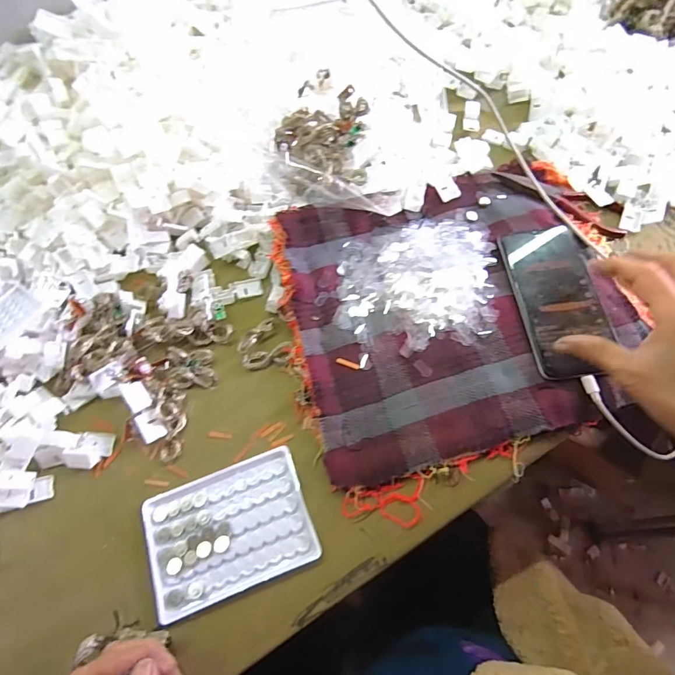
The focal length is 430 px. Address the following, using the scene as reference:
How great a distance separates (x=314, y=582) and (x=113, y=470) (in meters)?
0.201

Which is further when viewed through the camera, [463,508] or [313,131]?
[313,131]

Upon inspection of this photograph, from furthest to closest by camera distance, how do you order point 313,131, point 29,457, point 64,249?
1. point 313,131
2. point 64,249
3. point 29,457

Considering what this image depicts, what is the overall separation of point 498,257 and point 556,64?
1.085ft

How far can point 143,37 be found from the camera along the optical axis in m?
0.485

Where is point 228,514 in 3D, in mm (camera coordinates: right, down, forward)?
(-91, 148, 356)

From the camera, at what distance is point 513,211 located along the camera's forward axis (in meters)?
0.463

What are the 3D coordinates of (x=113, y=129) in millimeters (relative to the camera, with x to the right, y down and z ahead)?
(-240, -223, 458)

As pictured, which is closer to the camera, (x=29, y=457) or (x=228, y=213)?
(x=29, y=457)

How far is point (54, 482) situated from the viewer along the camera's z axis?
37.5cm

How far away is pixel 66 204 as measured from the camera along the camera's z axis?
44.7 centimetres

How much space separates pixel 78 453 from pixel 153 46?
45.1cm

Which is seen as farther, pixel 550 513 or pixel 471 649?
pixel 550 513

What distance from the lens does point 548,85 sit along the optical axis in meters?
0.556

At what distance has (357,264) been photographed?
1.444 ft

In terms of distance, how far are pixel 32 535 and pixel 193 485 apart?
0.141 m

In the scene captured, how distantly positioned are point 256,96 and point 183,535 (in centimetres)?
49.3

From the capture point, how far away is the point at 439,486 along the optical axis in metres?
0.355

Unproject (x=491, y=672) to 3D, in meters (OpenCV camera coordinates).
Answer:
(0.098, 0.215, 0.273)

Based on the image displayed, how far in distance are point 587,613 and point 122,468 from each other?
45.2 cm

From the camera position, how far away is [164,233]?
1.570ft

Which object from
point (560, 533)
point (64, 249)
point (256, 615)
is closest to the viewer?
point (256, 615)

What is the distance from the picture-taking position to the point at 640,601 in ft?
3.107
